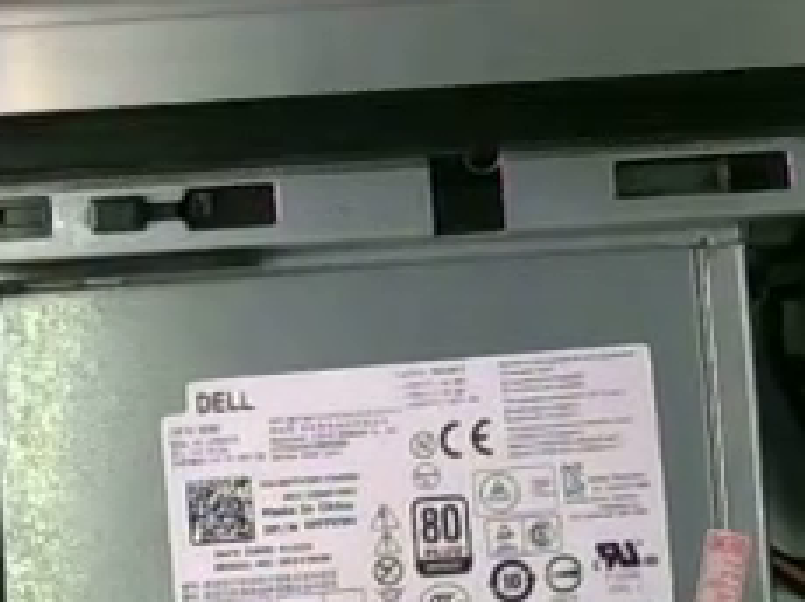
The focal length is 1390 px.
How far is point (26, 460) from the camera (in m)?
0.215
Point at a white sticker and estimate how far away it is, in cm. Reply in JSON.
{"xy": [474, 495], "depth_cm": 21.6}
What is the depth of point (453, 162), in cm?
20.9
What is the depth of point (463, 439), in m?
0.217
